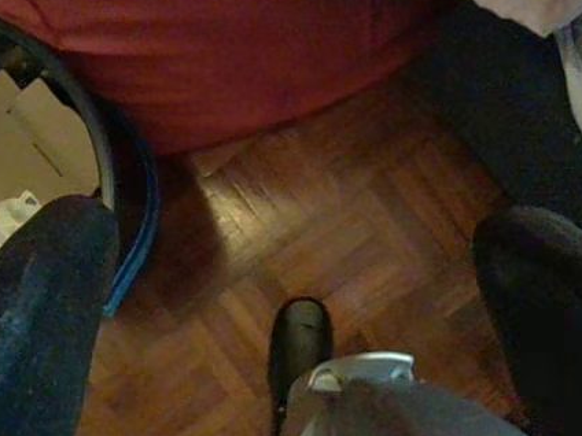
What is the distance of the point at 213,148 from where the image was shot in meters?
0.638

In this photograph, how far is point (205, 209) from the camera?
0.635 meters

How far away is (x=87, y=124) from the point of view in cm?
36.6

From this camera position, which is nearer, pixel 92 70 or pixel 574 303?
pixel 574 303

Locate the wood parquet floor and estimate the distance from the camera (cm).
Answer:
[272, 226], 63.6 cm

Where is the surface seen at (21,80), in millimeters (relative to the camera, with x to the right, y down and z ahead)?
(-223, -114, 433)

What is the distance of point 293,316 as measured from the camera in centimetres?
60.9

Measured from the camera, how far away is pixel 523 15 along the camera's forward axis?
335 mm

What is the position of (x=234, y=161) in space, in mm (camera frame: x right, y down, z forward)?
(-69, -67, 638)

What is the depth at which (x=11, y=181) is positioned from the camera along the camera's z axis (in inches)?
18.94

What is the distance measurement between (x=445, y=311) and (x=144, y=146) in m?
0.391

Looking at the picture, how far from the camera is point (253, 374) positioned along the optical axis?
0.626m

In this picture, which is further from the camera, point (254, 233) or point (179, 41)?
point (254, 233)

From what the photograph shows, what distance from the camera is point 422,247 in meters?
0.639

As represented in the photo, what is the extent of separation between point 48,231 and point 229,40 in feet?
1.176

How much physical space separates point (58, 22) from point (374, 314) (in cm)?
45.0

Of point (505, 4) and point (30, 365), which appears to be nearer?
point (30, 365)

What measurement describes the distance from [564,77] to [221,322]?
42.1 centimetres
